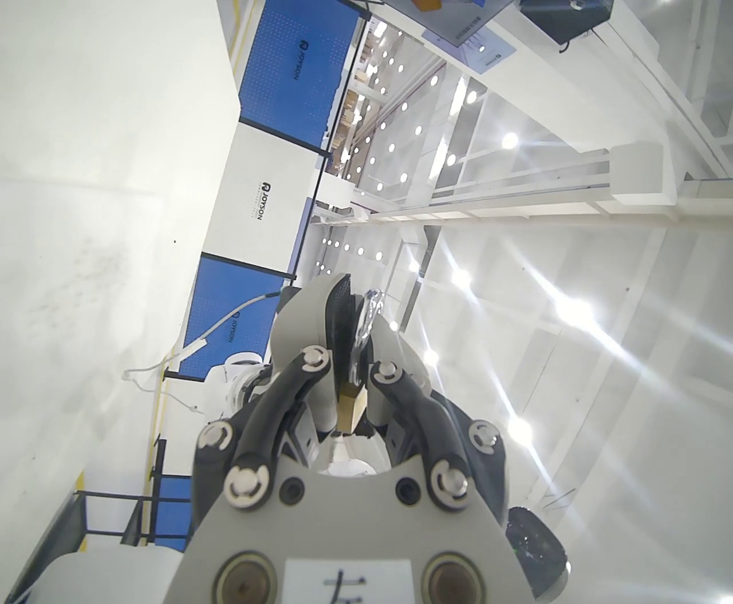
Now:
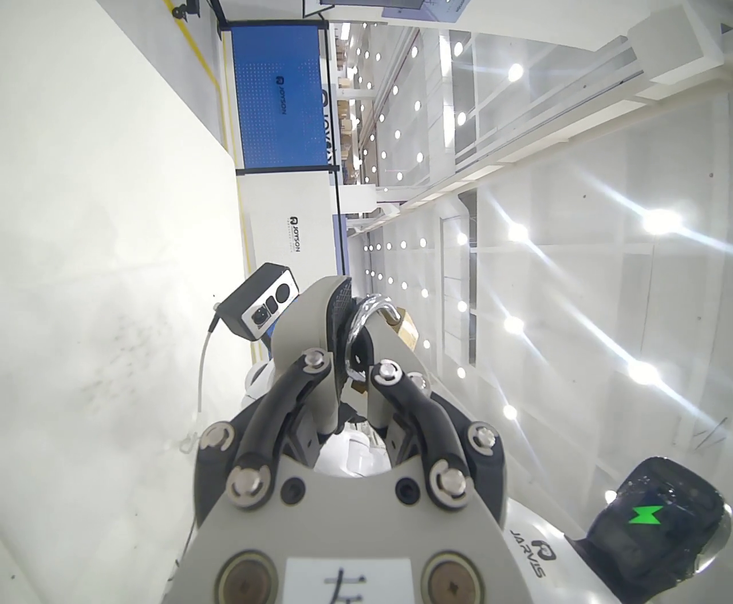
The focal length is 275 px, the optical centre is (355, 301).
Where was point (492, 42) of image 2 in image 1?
[500, 106]
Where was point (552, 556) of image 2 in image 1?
hidden
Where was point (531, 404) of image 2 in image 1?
hidden
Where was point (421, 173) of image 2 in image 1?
[399, 192]
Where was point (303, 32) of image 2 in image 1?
[344, 12]
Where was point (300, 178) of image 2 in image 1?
[287, 148]
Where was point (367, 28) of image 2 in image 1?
[400, 38]
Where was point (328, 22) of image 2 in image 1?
[372, 15]
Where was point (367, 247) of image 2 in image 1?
[326, 240]
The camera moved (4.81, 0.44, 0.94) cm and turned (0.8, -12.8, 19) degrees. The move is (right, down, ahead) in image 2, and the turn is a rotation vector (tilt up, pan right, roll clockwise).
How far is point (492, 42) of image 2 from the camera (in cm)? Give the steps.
In image 1: (500, 106)
Lens distortion: too large to triangulate
Depth ≈ 369.3 cm
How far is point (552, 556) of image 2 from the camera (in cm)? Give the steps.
In image 1: hidden, so can't triangulate
Depth ≈ 34.7 cm
